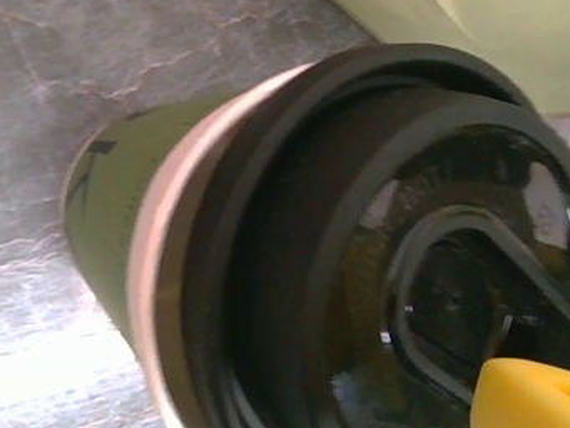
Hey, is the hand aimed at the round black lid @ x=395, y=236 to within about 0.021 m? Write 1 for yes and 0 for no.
0

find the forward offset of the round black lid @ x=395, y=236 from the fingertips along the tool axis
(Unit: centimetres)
2.1 cm

